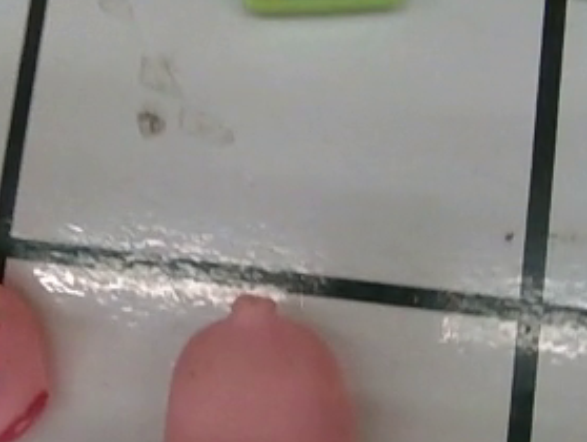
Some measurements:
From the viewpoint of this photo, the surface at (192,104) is 15.9cm away.
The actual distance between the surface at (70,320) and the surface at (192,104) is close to 4.7cm.
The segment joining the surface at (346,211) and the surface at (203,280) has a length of 2.9cm.
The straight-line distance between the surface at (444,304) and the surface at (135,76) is 7.3cm.
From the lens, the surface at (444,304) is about 15.1cm away.
